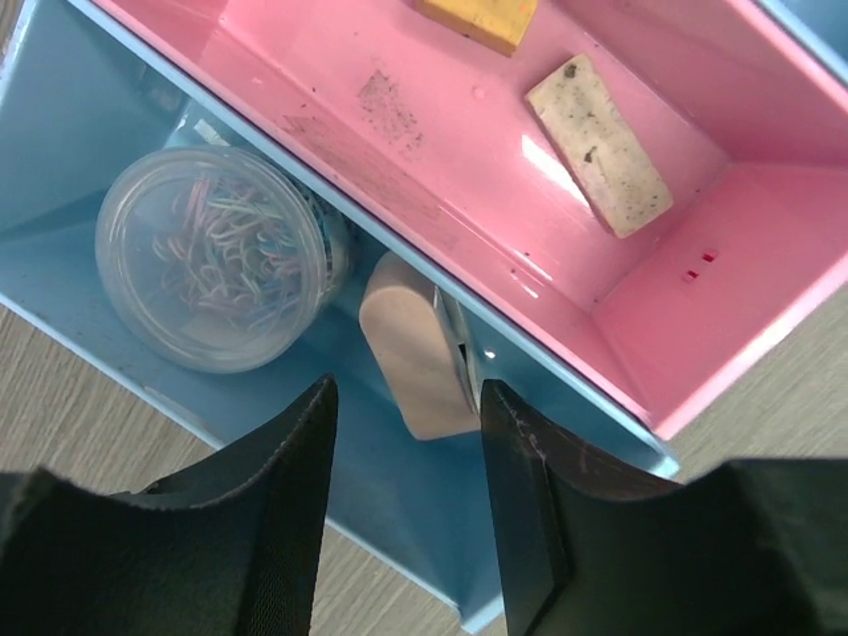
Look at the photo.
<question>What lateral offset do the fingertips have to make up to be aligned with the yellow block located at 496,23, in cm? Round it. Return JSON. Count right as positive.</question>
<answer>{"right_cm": 2}</answer>
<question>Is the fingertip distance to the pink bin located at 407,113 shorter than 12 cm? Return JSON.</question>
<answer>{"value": true}</answer>
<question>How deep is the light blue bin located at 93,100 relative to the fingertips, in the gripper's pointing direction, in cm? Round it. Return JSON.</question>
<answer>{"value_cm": 5}</answer>
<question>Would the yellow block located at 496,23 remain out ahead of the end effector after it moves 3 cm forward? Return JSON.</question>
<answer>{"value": true}</answer>
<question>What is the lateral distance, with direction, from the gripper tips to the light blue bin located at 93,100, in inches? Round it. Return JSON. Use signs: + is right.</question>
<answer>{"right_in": -3}</answer>
